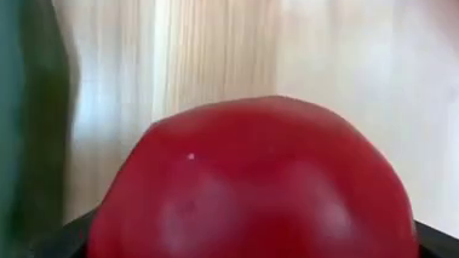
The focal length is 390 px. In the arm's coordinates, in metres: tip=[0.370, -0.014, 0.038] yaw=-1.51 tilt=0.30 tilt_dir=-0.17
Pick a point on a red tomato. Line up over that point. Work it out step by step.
Red tomato: at (253, 231)
Spot straight below the gripper: (238, 219)
Error right in the picture ≈ -0.005 m (as if seen from straight overhead; perspective puts the point's pixel right of the landing spot)
Error up in the picture ≈ 0.009 m (as if seen from straight overhead; perspective puts the point's pixel below the landing spot)
Picture right, in the arm's axes = (cos(yaw), sin(yaw)) = (cos(-1.51), sin(-1.51)) = (0.061, -0.998)
Picture up, in the arm's axes = (-sin(yaw), cos(yaw)) = (0.998, 0.061)
Move = error right × picture right + error up × picture up = -0.005 × (0.061, -0.998) + 0.009 × (0.998, 0.061) = (0.009, 0.006) m
New position = tip + move = (0.370, -0.014) + (0.009, 0.006) = (0.379, -0.008) m
Length of the move = √(0.009² + 0.006²) = 0.011 m
Lined up already (within 0.02 m)? 0.011 < 0.02, so yes
